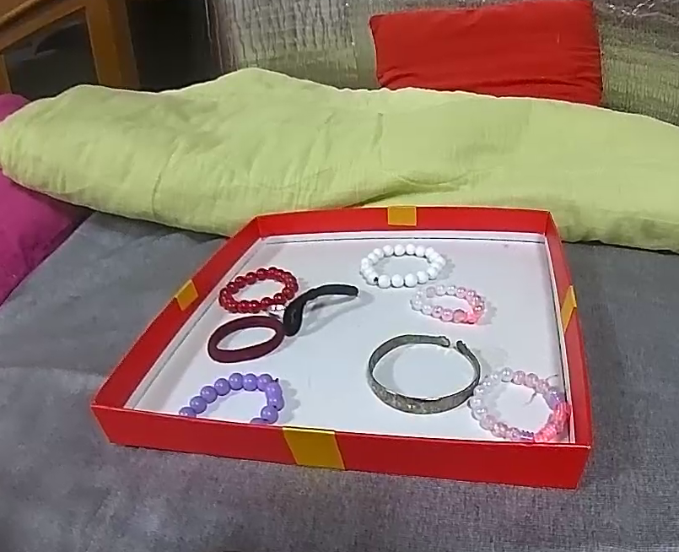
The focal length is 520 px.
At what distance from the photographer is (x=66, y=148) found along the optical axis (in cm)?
51.9

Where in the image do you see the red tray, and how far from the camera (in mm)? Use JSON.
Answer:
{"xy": [443, 460], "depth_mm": 218}

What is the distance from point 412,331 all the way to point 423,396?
0.06 m

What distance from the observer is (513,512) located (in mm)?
202

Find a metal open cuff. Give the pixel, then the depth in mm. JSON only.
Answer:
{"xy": [422, 376], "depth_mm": 288}

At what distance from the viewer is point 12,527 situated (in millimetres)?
230

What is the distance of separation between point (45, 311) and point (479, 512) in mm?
443

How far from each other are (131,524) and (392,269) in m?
0.27

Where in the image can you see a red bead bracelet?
(259, 289)

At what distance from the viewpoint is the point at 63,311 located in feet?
1.48

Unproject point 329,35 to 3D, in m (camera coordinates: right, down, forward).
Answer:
(-0.030, -0.512, 1.011)

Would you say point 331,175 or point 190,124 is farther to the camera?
point 190,124

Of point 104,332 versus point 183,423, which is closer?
point 183,423

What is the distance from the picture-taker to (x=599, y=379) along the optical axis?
0.27 m

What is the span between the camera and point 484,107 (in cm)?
52.2

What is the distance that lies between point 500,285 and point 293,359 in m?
0.16

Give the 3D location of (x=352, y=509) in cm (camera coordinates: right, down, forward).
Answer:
(0.5, 10.4, 21.7)

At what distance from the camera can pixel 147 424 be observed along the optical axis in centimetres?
26.0

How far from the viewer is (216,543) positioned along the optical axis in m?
0.21

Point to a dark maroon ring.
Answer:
(250, 343)

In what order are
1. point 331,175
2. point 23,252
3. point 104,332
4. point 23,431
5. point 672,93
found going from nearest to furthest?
point 23,431, point 104,332, point 331,175, point 23,252, point 672,93

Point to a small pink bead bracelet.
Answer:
(449, 304)

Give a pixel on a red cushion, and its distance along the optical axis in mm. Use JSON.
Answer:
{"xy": [489, 51], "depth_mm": 853}
